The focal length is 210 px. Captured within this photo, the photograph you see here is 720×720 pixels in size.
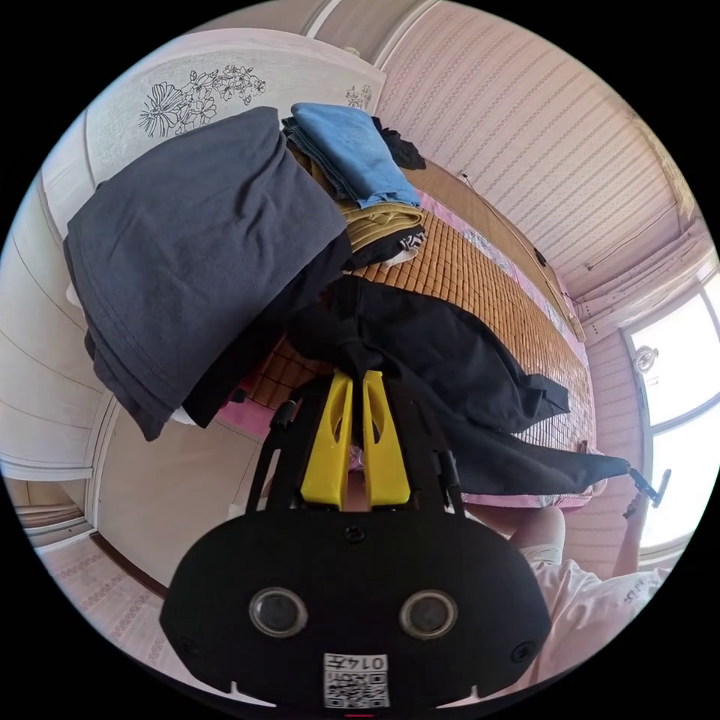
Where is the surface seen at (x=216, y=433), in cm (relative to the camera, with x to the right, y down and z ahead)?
(-60.6, 26.8, 72.9)

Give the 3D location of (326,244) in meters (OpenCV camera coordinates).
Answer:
(-0.047, -0.161, 0.246)

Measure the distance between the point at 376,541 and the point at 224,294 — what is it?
0.692 ft

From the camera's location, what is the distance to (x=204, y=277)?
0.488 feet

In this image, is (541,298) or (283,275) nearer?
(283,275)

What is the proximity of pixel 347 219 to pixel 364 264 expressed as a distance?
0.403 feet

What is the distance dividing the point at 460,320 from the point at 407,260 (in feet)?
0.743

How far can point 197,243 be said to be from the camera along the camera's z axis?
14.3cm

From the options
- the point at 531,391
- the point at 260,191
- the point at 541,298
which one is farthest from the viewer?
the point at 541,298

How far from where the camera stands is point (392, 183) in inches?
11.95

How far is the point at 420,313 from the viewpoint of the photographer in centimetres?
44.5

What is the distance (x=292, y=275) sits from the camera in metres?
0.213

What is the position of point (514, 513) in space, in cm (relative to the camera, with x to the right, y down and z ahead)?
(59.7, 56.9, 58.1)

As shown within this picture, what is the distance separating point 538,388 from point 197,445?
1.309 m

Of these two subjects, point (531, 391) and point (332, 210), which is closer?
point (332, 210)

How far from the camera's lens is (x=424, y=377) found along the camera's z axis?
0.405 m

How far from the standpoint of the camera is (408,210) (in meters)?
0.360

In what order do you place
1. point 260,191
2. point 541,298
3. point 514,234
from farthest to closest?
1. point 514,234
2. point 541,298
3. point 260,191

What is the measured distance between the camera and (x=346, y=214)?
1.044 feet

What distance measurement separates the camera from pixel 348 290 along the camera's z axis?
1.298 feet

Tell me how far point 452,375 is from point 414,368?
0.340ft

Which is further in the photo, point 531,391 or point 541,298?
point 541,298

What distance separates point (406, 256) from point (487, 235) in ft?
2.825
